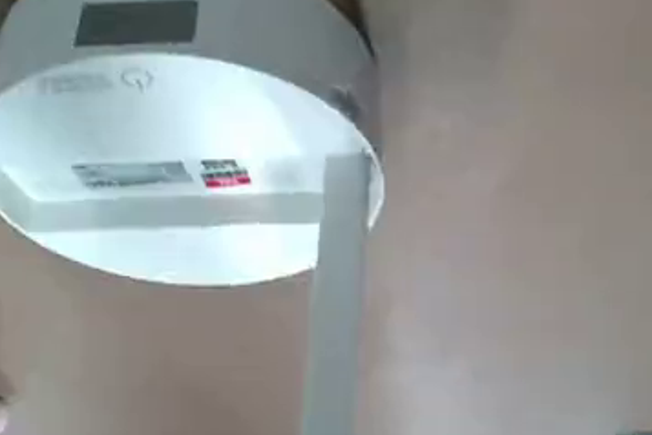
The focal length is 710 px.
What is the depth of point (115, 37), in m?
0.16
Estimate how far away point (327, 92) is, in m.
0.18
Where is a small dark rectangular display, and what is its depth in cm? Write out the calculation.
Location: (128, 22)
Edges: (78, 25), (195, 20)
Size in the image = sqrt((195 - 78)^2 + (25 - 20)^2) = 117 px
Real size: about 2.7 cm
Depth = focal length * real size / size in the image = 710 * 2.7 / 117 = 16.4 cm
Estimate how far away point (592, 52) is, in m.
0.21
